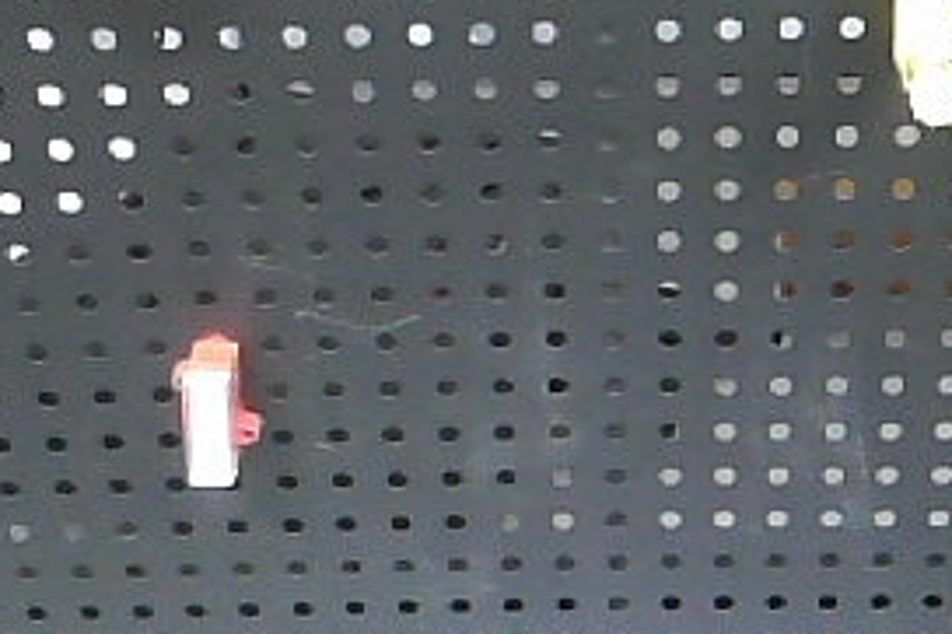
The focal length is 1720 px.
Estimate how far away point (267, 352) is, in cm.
47.9
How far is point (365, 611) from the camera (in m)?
0.522
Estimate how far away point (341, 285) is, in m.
0.472
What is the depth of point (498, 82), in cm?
44.7
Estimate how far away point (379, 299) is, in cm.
47.4
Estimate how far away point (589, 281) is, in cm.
47.6
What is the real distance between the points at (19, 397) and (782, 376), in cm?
21.6
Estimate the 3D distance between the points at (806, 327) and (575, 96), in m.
0.094
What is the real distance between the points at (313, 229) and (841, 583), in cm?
19.3
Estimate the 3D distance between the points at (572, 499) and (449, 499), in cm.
3.6
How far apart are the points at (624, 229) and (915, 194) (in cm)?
7.9
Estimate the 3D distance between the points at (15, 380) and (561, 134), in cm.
17.3
